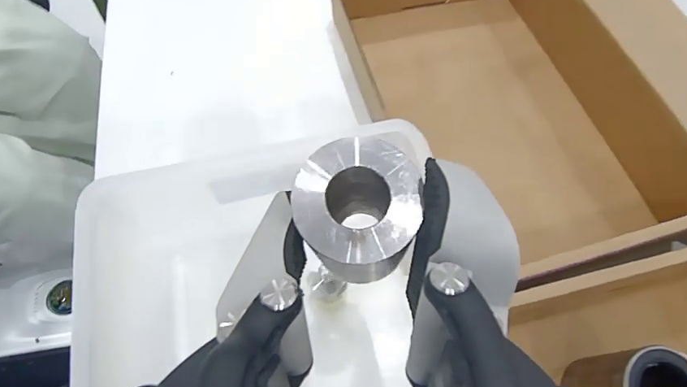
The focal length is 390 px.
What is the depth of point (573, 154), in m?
0.346
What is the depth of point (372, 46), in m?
0.397
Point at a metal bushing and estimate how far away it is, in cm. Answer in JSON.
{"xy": [356, 191], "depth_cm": 12.4}
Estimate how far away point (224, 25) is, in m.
0.408
